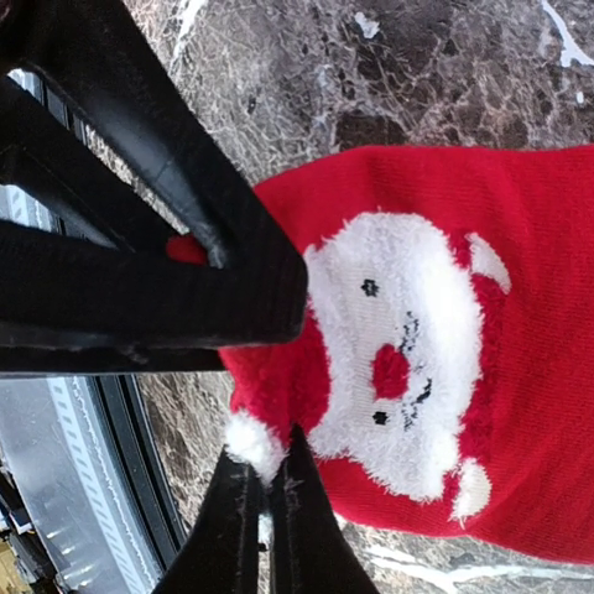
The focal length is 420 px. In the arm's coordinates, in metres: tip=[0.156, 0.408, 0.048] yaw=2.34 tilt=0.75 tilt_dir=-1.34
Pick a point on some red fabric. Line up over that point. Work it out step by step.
Red fabric: pixel (567, 420)
Going straight down, the gripper lands at: (356, 385)
Gap right in the picture ≈ 0.054 m
Gap up in the picture ≈ 0.011 m (measured parallel to the ground, though from here the point appears below the landing spot)
Picture right, in the arm's axes = (cos(yaw), sin(yaw)) = (cos(2.34), sin(2.34)) = (-0.696, 0.718)
Picture up, in the arm's axes = (-sin(yaw), cos(yaw)) = (-0.718, -0.696)
Move = gap right × picture right + gap up × picture up = 0.054 × (-0.696, 0.718) + 0.011 × (-0.718, -0.696) = (-0.045, 0.031) m
Target = tip + move = (0.156, 0.408) + (-0.045, 0.031) = (0.111, 0.439) m
Length of the move = √((-0.045)² + 0.031²) = 0.055 m
Lined up before moving (within 0.02 m)? 0.055 ≥ 0.02, so no
